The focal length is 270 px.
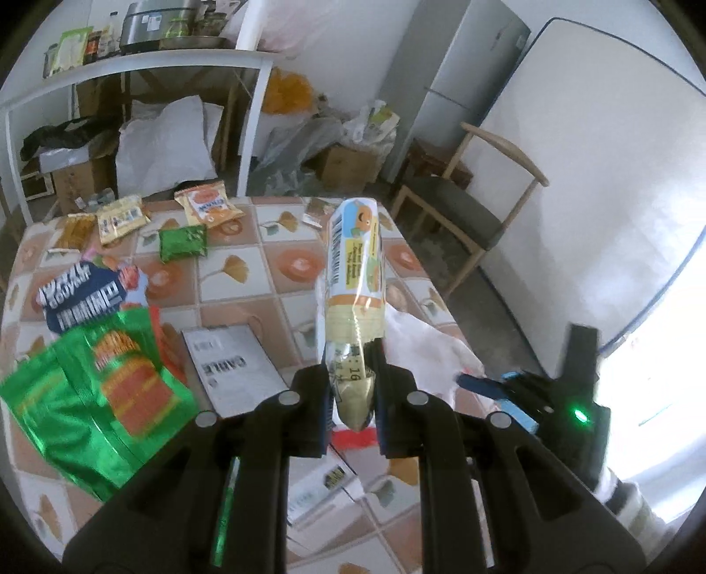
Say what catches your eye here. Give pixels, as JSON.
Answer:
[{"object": "barcode strip", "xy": [337, 249]}]

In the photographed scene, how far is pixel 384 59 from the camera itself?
1519mm

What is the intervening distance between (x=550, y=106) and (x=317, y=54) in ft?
5.020

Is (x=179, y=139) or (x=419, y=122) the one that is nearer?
(x=179, y=139)

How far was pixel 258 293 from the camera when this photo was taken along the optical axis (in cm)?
31.9

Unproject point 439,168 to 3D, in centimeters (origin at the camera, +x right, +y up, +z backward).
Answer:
(42.6, 56.6, -123.5)

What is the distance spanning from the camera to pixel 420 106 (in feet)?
4.491

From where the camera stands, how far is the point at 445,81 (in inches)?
49.31

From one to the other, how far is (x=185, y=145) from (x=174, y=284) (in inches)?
44.48

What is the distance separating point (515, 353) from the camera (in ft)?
3.638

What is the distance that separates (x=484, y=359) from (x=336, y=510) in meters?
1.031

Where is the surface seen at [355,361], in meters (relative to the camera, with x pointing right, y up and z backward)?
(0.000, -0.027, -0.090)

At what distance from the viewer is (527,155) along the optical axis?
1151mm

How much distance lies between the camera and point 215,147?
1186 millimetres

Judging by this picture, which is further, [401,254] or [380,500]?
[401,254]

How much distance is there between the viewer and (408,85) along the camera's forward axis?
1.428 m

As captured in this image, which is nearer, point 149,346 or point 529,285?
point 149,346

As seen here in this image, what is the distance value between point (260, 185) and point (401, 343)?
107.9 centimetres
